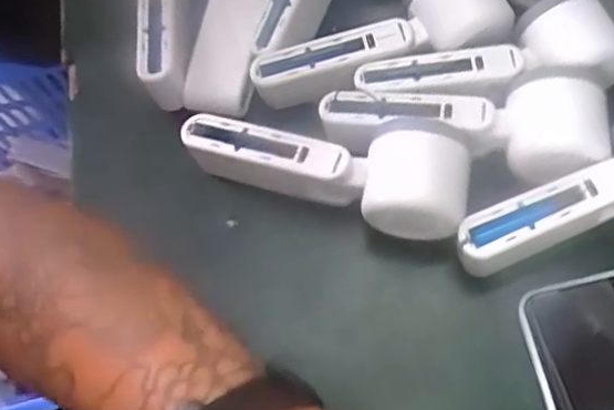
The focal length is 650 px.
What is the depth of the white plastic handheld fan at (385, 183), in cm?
37.7
